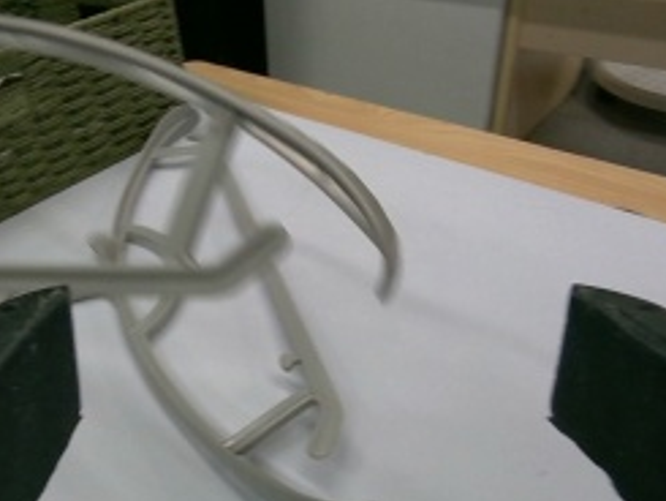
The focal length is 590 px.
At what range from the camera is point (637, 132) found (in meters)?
1.744

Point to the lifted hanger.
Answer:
(99, 53)

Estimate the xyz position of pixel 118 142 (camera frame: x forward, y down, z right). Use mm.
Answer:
(497, -93, -186)

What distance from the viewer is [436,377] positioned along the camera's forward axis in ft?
1.006

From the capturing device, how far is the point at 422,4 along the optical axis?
4.981 ft

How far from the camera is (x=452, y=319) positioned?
340mm

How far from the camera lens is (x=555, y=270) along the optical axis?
1.213 feet

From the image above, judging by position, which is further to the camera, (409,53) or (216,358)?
(409,53)

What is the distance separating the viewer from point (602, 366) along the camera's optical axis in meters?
0.089

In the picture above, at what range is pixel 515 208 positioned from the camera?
425mm

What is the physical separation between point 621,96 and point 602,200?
1497mm

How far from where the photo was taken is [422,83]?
5.339ft

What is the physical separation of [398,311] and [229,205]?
16.4 cm

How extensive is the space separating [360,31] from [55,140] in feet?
4.360

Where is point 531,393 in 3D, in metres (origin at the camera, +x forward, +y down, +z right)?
(0.297, 0.070, 0.095)

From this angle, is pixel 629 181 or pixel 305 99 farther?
pixel 305 99

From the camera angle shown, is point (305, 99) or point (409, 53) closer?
point (305, 99)

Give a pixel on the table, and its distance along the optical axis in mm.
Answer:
[479,475], 262 mm

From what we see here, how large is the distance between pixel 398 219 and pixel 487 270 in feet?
0.249
